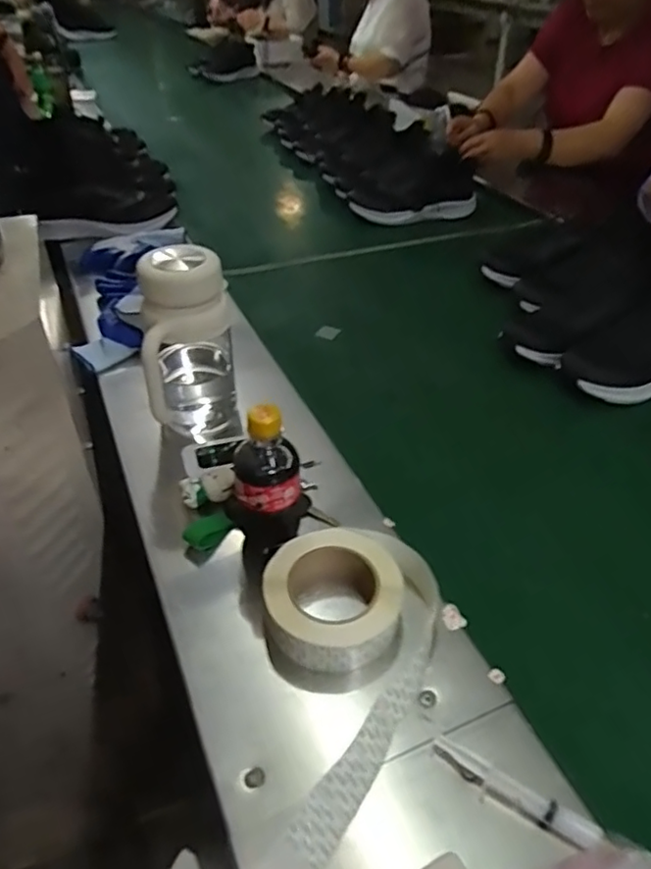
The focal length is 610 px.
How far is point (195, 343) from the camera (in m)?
0.669
